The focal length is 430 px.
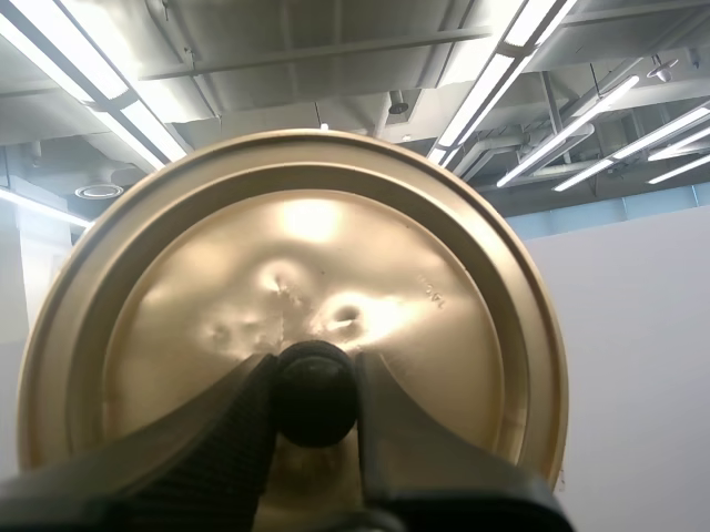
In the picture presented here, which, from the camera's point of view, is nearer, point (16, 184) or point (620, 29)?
point (620, 29)

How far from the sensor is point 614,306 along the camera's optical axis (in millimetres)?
493

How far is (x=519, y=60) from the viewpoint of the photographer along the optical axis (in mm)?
2139

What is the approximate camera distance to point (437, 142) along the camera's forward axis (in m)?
3.175

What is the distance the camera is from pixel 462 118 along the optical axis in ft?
9.018

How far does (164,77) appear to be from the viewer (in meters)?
2.024

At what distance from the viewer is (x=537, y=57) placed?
7.888ft

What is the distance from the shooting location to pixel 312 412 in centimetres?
11.8

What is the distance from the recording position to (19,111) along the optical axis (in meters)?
2.120

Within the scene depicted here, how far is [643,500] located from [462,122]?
265.3 centimetres

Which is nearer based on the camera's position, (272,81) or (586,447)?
(586,447)

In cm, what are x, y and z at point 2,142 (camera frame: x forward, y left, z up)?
(237.7, 200.3, 68.3)

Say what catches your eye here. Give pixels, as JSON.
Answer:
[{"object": "gold lid", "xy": [301, 278]}]

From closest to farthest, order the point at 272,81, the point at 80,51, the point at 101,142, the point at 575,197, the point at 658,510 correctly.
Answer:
the point at 658,510 < the point at 80,51 < the point at 272,81 < the point at 101,142 < the point at 575,197

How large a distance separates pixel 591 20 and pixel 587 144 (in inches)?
108.09

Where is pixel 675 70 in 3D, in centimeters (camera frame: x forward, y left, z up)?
(319.1, -233.1, 145.6)

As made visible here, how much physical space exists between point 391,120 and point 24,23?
7.782 ft

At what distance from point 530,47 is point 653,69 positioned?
5.054ft
